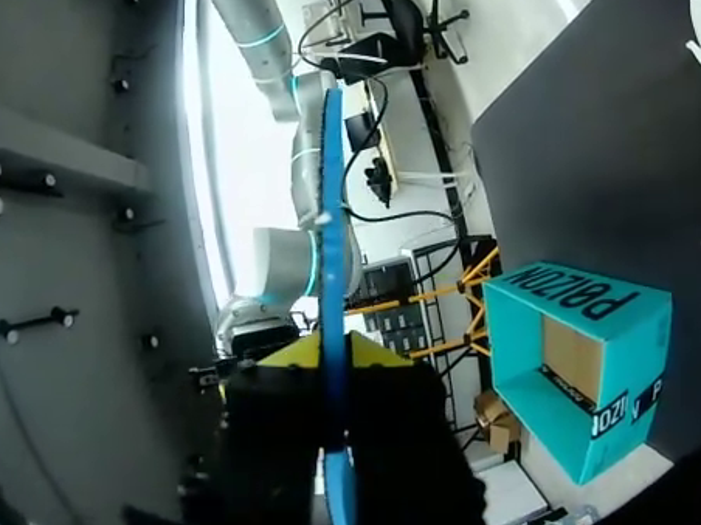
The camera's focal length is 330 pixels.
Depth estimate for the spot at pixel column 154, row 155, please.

292 cm

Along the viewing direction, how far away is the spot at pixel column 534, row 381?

66 cm

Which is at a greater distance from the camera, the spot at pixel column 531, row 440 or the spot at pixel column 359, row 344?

The spot at pixel column 531, row 440

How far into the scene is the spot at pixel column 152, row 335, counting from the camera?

296 cm

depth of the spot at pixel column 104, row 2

200 cm

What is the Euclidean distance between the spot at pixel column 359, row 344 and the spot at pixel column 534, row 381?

76 cm

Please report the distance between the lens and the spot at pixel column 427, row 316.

275 cm

